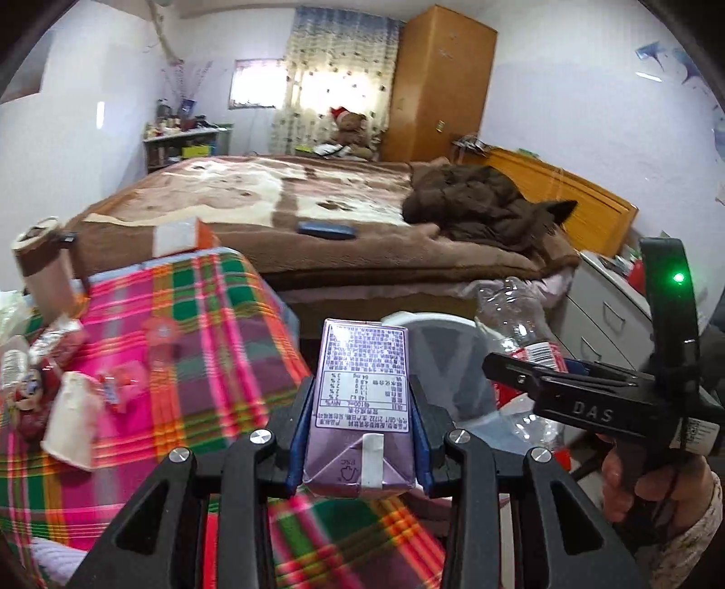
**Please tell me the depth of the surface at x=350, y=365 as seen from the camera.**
10.5 centimetres

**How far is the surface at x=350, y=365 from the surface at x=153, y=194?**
108.6 centimetres

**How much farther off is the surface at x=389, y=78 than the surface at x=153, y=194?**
106.9 centimetres

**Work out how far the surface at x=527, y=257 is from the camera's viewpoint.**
76.1 centimetres

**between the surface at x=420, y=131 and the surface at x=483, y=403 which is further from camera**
the surface at x=420, y=131

